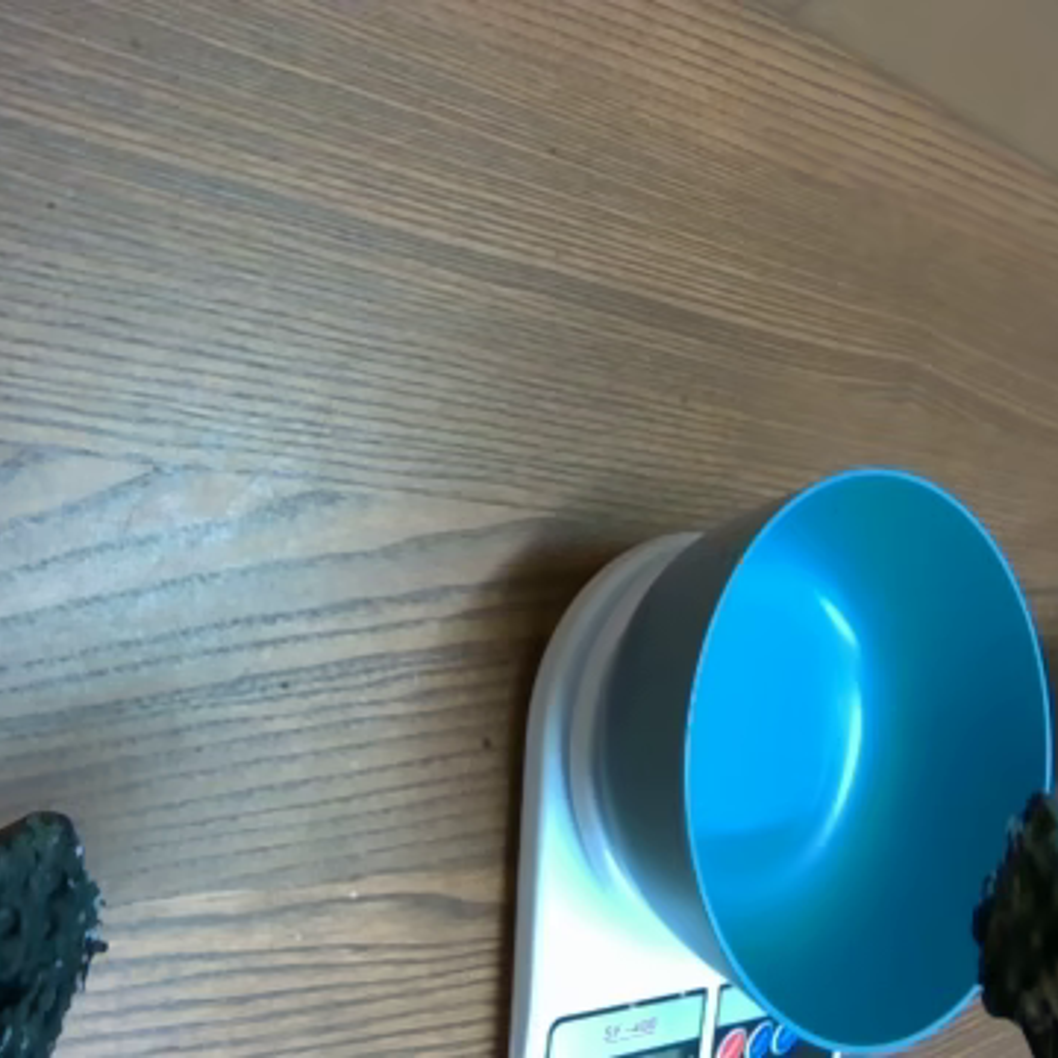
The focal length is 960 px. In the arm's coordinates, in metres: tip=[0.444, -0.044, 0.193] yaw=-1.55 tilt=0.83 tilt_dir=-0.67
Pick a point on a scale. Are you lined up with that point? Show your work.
Scale: pixel (618, 997)
Going straight down, the gripper lands at: (132, 742)
Offset right in the picture ≈ 0.152 m
Offset up in the picture ≈ -0.086 m
Picture right, in the arm's axes = (cos(yaw), sin(yaw)) = (cos(-1.55), sin(-1.55)) = (0.021, -1.000)
Picture up, in the arm's axes = (-sin(yaw), cos(yaw)) = (1.000, 0.021)
Move = offset right × picture right + offset up × picture up = 0.152 × (0.021, -1.000) + (-0.086) × (1.000, 0.021) = (-0.083, -0.154) m
Goal = tip + move = (0.444, -0.044) + (-0.083, -0.154) = (0.361, -0.198) m
Length of the move = √((-0.083)² + (-0.154)²) = 0.175 m
Lined up (within 0.02 m)? 0.175 ≥ 0.02, so no
